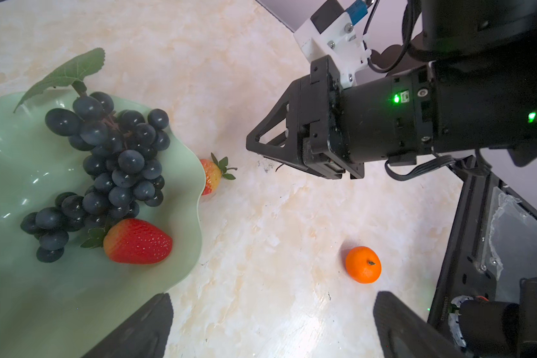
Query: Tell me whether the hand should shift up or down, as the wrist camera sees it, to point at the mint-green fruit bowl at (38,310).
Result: down
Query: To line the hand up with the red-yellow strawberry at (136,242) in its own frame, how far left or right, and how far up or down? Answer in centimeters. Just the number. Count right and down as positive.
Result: -12.3, 4.7
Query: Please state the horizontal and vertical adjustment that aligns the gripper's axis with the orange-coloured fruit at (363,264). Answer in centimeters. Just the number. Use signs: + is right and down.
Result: 11.6, 11.5
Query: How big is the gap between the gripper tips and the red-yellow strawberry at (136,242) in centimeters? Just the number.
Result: 16.2
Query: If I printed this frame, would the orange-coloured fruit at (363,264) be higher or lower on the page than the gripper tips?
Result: higher
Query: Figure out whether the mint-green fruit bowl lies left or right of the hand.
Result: left
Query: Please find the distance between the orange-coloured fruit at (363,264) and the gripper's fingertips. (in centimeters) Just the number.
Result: 21.1
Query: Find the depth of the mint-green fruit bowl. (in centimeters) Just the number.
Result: 19.3
